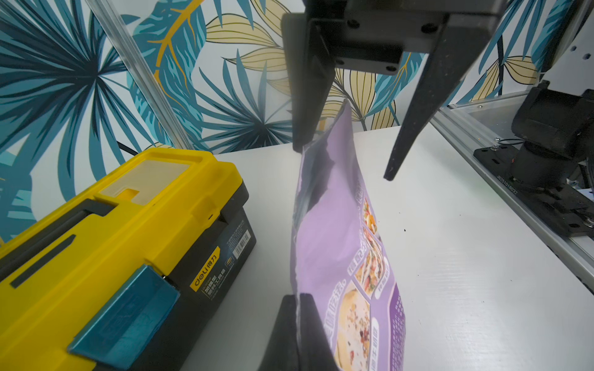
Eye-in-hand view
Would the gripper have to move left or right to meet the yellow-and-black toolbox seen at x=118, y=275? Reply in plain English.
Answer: In the photo, the yellow-and-black toolbox is found to the left of the gripper.
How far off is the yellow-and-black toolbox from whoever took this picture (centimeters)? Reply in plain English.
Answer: The yellow-and-black toolbox has a depth from the camera of 17.6 cm.
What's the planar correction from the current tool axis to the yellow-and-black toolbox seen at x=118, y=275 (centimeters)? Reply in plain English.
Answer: To center the yellow-and-black toolbox seen at x=118, y=275 on the tool axis, the gripper moves 15.2 cm left and 5.6 cm down.
